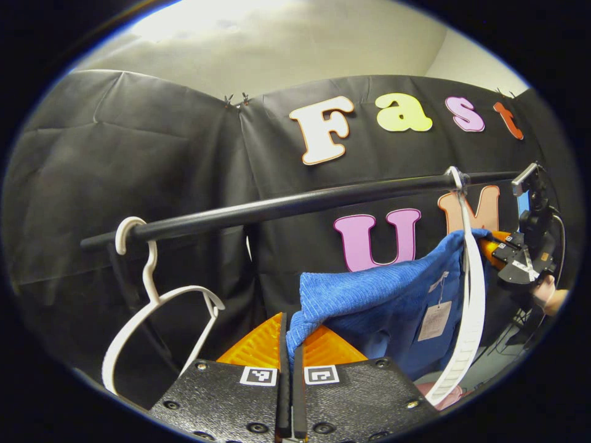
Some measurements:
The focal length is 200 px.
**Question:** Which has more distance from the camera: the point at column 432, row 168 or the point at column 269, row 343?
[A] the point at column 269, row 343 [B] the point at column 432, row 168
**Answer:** [B] the point at column 432, row 168

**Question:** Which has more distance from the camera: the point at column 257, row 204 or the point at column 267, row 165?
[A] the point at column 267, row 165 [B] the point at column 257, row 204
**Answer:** [A] the point at column 267, row 165

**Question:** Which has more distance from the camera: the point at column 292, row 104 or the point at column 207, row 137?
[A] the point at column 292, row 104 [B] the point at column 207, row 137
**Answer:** [A] the point at column 292, row 104

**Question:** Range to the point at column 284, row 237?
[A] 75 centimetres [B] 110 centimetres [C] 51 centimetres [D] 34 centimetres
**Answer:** [A] 75 centimetres

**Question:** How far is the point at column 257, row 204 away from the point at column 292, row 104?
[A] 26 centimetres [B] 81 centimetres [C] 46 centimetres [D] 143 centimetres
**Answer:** [B] 81 centimetres

